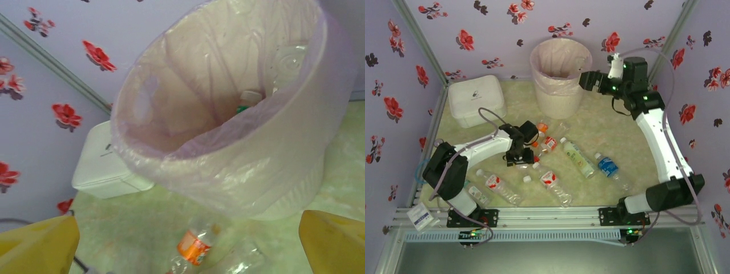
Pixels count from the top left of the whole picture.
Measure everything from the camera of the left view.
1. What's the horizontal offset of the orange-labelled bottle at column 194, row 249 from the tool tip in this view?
0.6in right
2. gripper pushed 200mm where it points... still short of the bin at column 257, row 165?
no
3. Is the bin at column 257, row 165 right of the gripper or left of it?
right
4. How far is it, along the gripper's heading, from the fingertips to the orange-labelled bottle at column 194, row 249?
~8.2in
